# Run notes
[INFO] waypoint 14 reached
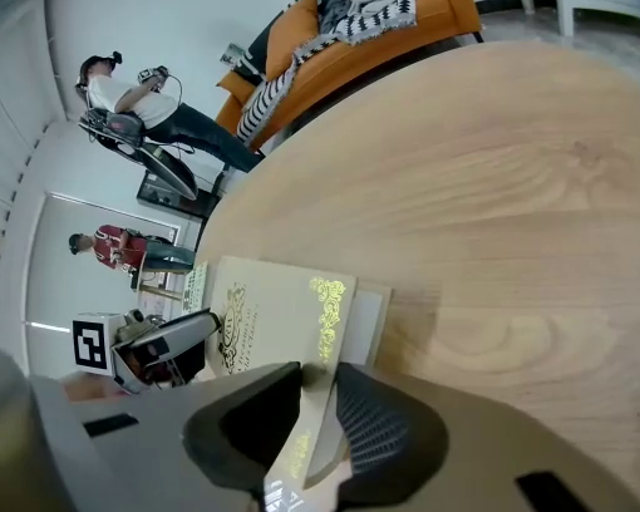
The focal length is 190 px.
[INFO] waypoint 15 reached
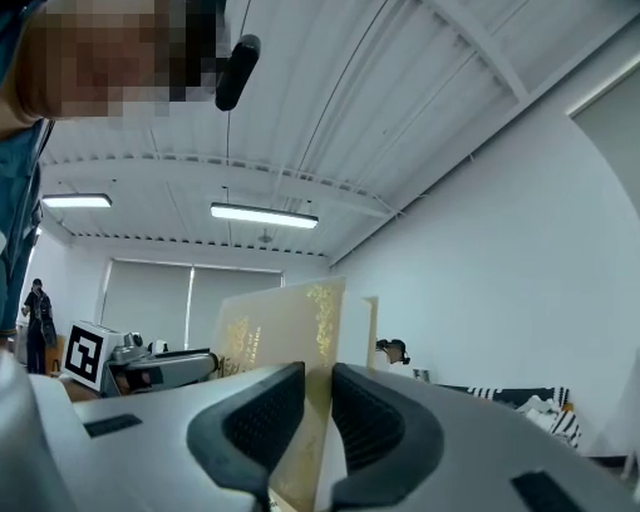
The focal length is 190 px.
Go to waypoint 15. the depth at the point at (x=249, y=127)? 1.396 metres
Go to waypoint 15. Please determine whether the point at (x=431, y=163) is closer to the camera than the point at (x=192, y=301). yes
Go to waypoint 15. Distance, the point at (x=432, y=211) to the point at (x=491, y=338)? 1.405 metres
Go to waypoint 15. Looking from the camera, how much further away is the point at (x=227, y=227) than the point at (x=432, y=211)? 0.817 metres
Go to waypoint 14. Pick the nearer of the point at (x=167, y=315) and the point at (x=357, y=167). the point at (x=357, y=167)
